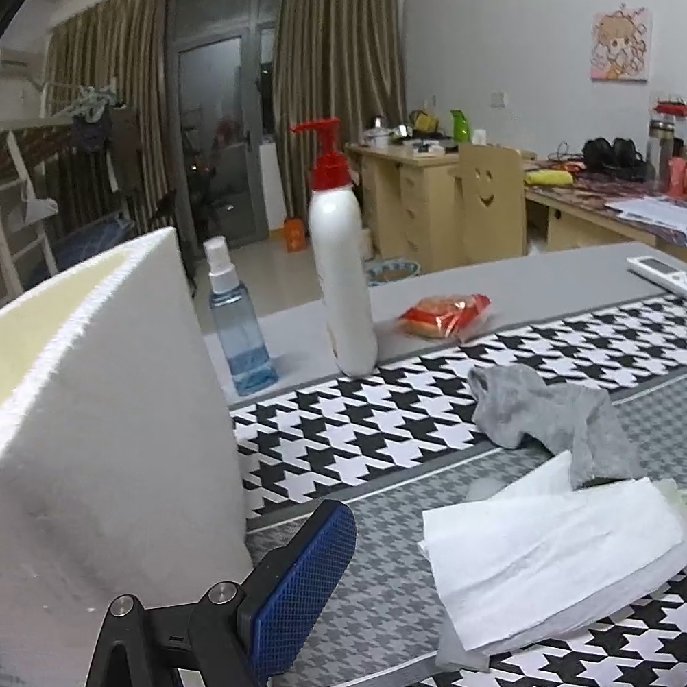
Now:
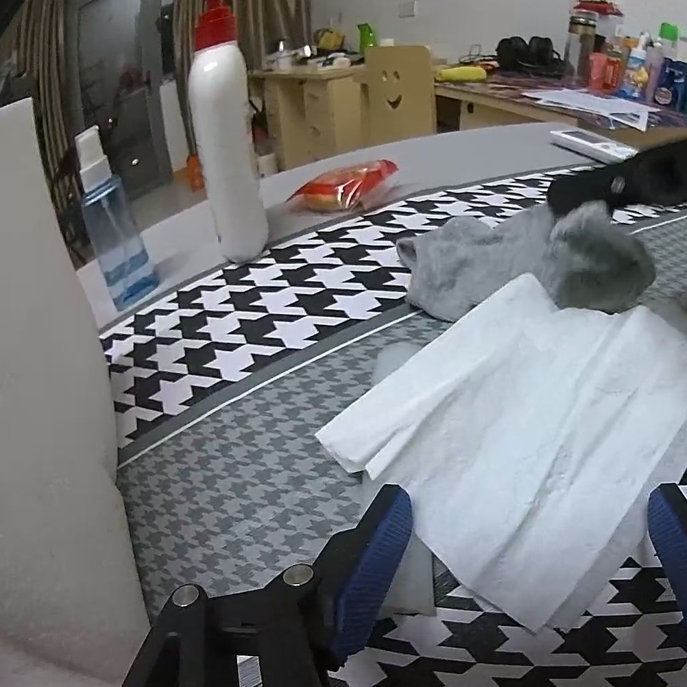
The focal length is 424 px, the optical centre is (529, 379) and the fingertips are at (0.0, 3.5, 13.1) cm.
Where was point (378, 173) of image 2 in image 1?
[473, 309]
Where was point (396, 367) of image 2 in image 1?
[485, 498]
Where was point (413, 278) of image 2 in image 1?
[481, 405]
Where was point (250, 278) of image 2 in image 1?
[362, 393]
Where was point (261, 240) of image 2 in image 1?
[372, 359]
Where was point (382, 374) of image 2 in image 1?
[472, 498]
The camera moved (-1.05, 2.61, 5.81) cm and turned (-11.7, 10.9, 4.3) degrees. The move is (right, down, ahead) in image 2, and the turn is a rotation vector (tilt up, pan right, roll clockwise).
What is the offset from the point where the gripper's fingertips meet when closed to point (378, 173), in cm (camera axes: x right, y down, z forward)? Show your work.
In image 1: (473, 309)
Lens distortion: too large to triangulate
Depth by eye: about 27.7 cm
Right of the camera: about -11.4 cm
Down from the camera: about -15.5 cm
Offset = (right, down, depth) - fingertips = (-11.4, -15.5, 27.7) - (0.0, 3.5, 13.1) = (-11.4, -19.0, 14.6) cm
Between the fingers? no
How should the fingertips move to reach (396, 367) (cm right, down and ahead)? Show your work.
In image 1: (485, 498)
Lens distortion: too large to triangulate
Depth by eye: about 16.1 cm
Right of the camera: about -5.2 cm
Down from the camera: about -0.5 cm
Offset = (right, down, depth) - fingertips = (-5.2, -0.5, 16.1) - (0.0, 3.5, 13.1) = (-5.2, -4.0, 3.0) cm
Between the fingers? no
